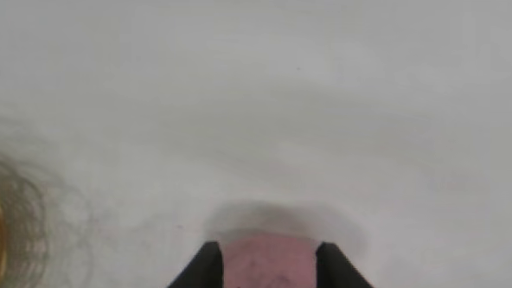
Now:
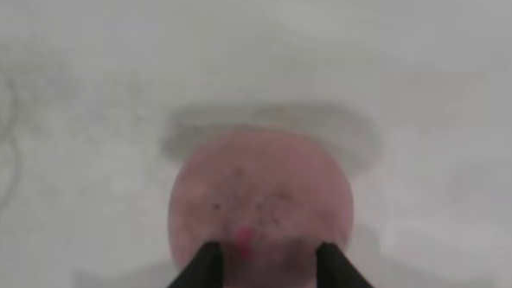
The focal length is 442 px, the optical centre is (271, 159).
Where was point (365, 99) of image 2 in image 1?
[343, 205]
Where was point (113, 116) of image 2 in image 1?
[162, 224]
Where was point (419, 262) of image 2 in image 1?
out of view
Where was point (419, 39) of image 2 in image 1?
[379, 161]
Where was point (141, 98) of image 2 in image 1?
[182, 210]
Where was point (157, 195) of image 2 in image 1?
hidden
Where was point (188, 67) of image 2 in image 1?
[215, 187]
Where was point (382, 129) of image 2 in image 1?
[358, 226]
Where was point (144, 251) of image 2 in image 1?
out of view
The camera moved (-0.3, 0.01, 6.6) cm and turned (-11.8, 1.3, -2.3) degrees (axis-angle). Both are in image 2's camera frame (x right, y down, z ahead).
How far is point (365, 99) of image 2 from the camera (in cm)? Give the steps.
In image 1: (343, 205)
Lens distortion: small
Without the rotation = (343, 205) rotated by (11.8, -1.3, 2.3) degrees = (333, 116)
Disparity in x = 333 - 365 = -32 px
Pixels from centre = 333 - 271 = 62 px
Depth = (focal length * move right - pixels from centre * move ahead) / disparity = (442 * (-0.3) - 62 * 6.6) / (-32) = (-132.6 - 409.2) / (-32) = -541.8 / (-32) = 16.9 cm
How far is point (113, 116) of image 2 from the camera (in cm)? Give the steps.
In image 1: (162, 224)
Lens distortion: small
Without the rotation = (162, 224) rotated by (11.8, -1.3, 2.3) degrees = (151, 128)
Disparity in x = 151 - 113 = 38 px
Pixels from centre = 151 - 271 = -120 px
Depth = (focal length * move right - pixels from centre * move ahead) / disparity = (442 * (-0.3) - (-120) * 6.6) / 38 = (-132.6 - (-792)) / 38 = 659.4 / 38 = 17.4 cm
